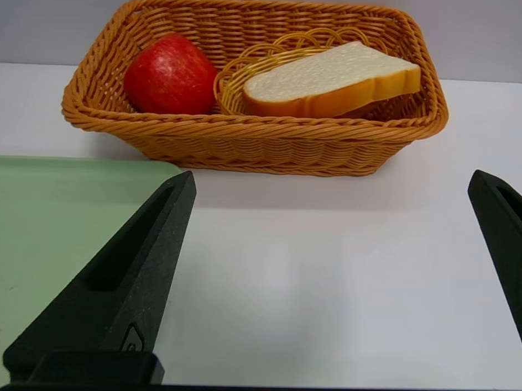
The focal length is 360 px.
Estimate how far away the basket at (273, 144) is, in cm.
28.6
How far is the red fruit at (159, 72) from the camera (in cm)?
29.3
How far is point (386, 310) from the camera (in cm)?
27.0
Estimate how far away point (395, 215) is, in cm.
32.9
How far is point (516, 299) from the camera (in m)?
0.096
